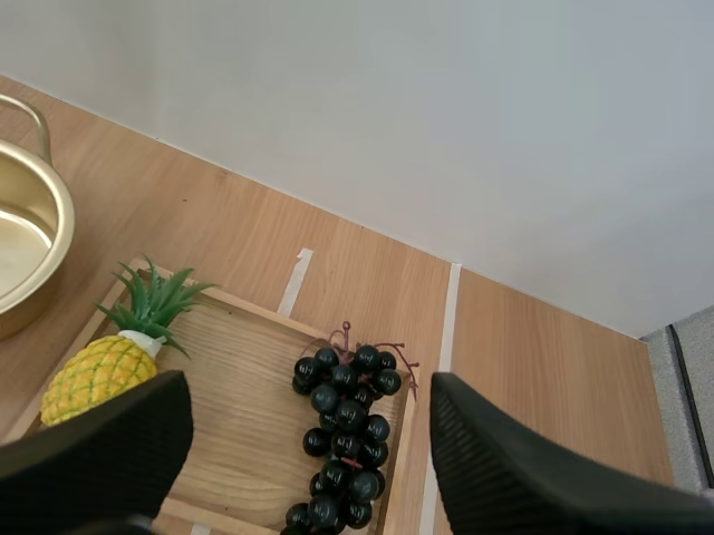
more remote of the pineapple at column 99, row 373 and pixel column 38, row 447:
the pineapple at column 99, row 373
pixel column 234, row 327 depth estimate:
14.3 inches
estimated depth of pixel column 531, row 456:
2.7 inches
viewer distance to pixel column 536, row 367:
18.1 inches
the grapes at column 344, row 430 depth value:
12.0 inches
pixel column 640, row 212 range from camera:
15.1 inches
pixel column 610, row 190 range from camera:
14.7 inches
